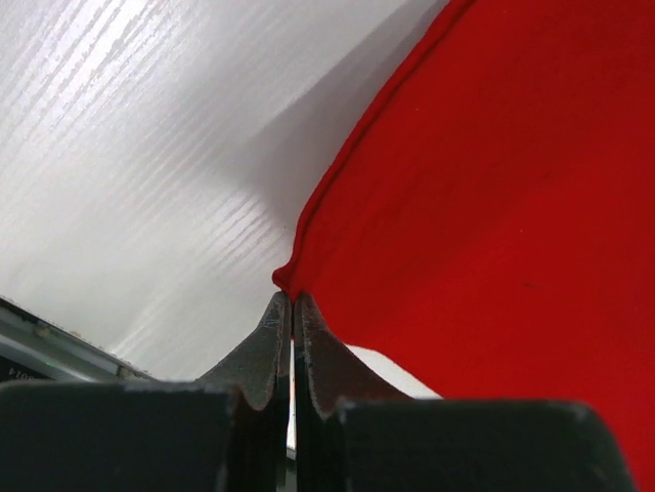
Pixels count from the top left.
Operator: Is the point at (364, 377) nearer than 20 cm to the camera or not? (yes/no)
Robot: yes
Operator: What's the camera depth reading for the point at (128, 133)? Roughly is fine.
Robot: About 15 cm.
Operator: In terms of distance from the camera, does the point at (526, 433) exceed the point at (392, 112)? (yes/no)
Robot: no
Operator: Let me know the depth of the point at (97, 118). Roughly is fine.
Robot: Approximately 15 cm.
Operator: Estimate how far from the lens the point at (72, 368) is. Roughly is fine.
Robot: About 20 cm from the camera.
Operator: Could you estimate how far the point at (404, 338) is from the camera? Roughly is fine.
Robot: Depth: 24 cm.
Operator: Calculate the distance from the point at (526, 433) to the point at (128, 133). Roughly is fine.
Robot: 16 cm or so.
Operator: What's the length of the vector from the point at (404, 338) to the point at (72, 368)? Roughly is fine.
Robot: 17 cm or so.
